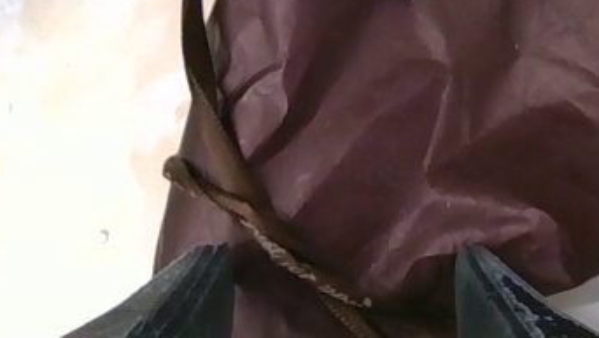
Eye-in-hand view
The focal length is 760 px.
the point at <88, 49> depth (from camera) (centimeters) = 21.1
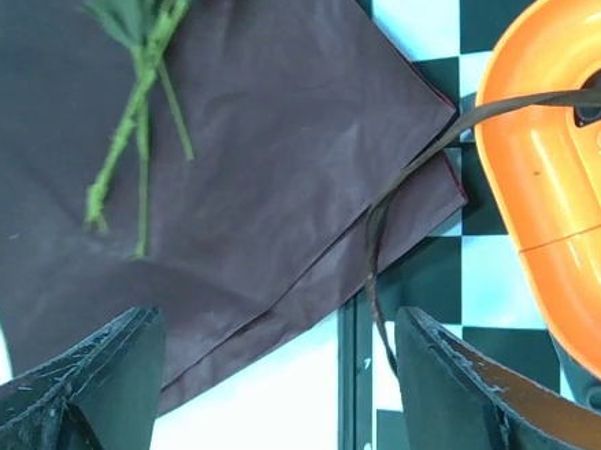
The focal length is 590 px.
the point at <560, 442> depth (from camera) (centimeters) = 6.8
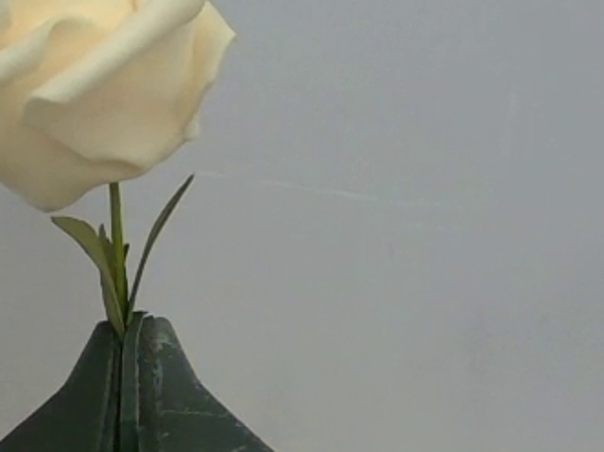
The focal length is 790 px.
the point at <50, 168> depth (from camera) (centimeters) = 11.0
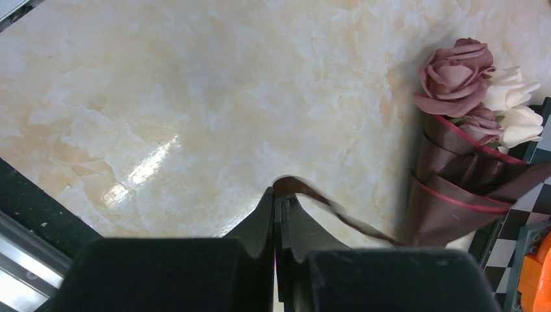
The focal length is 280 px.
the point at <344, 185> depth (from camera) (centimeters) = 26.4
